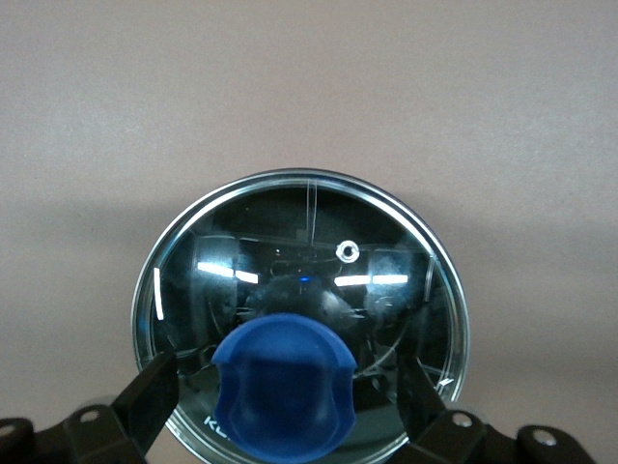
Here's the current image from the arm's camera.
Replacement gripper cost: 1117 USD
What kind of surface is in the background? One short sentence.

It's a plain, smooth beige-grey surface.

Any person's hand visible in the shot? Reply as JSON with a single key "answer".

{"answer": "no"}

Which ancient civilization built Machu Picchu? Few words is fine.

The Inca

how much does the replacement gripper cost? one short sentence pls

The replacement gripper costs 1117 USD.

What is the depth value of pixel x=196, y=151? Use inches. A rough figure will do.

11 in

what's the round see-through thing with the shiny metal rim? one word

Lid

